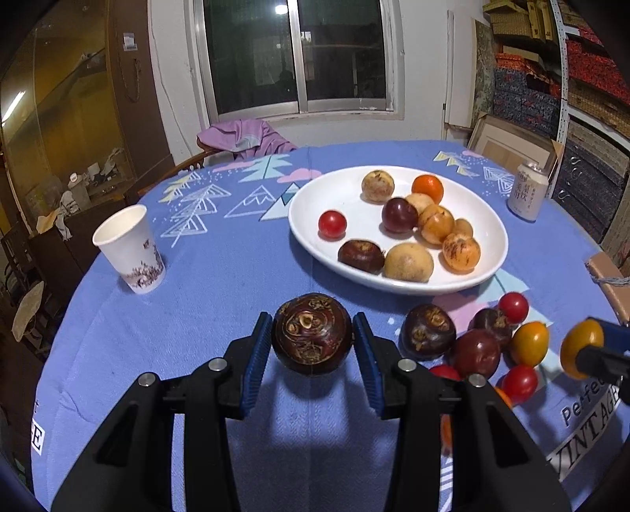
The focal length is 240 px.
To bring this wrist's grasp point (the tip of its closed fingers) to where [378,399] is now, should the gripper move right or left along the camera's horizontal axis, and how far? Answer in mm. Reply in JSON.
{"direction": "right", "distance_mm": 22}

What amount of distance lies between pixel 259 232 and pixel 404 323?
20.4 centimetres

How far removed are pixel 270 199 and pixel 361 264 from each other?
0.214 meters

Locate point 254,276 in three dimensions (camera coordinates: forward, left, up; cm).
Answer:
(23.9, 5.8, -1.7)

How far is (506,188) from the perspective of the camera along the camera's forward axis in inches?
14.22

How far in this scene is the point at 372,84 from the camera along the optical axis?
1.151m

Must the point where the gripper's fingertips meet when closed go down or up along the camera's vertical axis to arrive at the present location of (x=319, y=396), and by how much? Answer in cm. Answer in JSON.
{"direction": "down", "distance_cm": 5.8}

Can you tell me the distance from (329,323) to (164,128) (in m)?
1.479

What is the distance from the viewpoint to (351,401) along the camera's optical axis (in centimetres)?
14.1

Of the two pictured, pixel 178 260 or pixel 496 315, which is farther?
pixel 178 260

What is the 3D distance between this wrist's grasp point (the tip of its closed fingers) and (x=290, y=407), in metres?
0.066

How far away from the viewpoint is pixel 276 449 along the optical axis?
118 mm

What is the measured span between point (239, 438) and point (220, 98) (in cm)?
156.2

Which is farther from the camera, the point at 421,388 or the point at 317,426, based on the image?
the point at 317,426

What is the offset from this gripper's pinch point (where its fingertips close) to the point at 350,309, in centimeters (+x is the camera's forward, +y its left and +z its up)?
(6.9, -3.3, -0.7)

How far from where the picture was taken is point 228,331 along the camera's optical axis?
190 millimetres

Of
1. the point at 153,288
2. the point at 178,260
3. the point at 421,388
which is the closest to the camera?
the point at 421,388

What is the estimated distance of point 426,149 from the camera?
512mm

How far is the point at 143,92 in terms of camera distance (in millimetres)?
764

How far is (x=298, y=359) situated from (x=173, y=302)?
0.586 ft

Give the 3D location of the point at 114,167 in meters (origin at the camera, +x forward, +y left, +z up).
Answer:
(0.902, 1.051, 0.492)

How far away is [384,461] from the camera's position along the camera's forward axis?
0.106 meters

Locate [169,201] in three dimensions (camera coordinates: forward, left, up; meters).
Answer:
(0.407, 0.277, 0.114)

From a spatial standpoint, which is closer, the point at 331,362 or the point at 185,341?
the point at 331,362

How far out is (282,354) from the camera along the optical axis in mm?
107

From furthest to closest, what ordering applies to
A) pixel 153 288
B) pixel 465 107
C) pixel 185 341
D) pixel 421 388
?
pixel 465 107
pixel 153 288
pixel 185 341
pixel 421 388

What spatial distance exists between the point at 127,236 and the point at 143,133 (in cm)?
110.2
